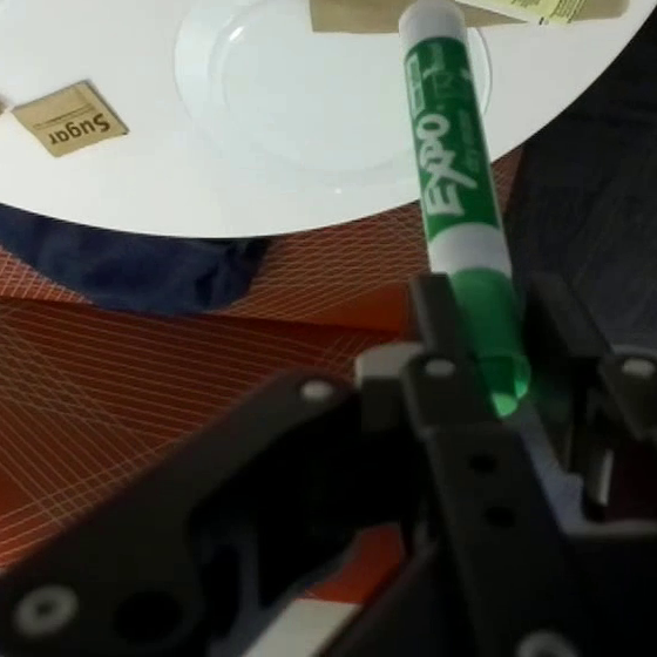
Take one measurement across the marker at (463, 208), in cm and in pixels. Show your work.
Real size ≈ 1.6 cm
Edges: (422, 217), (496, 202)
Size in pixels = √((496 − 422)² + (217 − 202)²) = 76 px
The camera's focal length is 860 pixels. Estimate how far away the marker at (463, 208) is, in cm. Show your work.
Depth = focal length × real size ÷ size in pixels = 860 × 1.6 ÷ 76 = 18.1 cm
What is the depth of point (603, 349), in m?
0.136
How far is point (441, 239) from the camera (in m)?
0.185
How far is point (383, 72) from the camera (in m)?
0.498
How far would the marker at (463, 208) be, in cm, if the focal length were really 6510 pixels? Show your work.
Depth = focal length × real size ÷ size in pixels = 6510 × 1.6 ÷ 76 = 137.1 cm
